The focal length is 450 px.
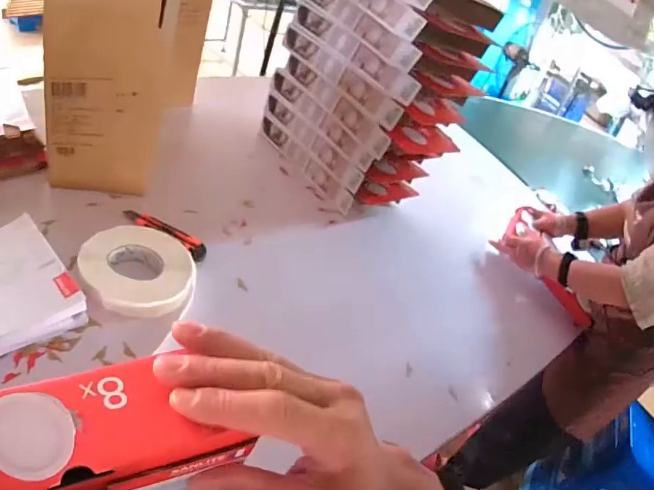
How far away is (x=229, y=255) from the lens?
746 millimetres

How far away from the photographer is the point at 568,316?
1.00 m

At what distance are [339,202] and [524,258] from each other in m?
0.46

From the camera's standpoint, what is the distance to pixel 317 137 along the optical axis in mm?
964

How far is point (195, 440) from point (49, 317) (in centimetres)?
43.5

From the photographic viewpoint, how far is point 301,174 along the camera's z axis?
3.322 feet

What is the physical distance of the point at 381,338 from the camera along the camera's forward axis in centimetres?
72.3

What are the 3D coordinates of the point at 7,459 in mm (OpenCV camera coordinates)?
(-132, 91, 137)

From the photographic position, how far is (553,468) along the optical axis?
4.691 feet

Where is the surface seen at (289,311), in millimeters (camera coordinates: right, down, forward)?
(-59, 104, 699)

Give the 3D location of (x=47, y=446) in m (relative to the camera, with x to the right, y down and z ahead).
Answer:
(-0.116, 0.086, 0.150)

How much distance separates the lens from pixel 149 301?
0.60 metres

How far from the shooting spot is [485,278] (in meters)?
0.99

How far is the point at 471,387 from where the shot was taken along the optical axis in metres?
0.73
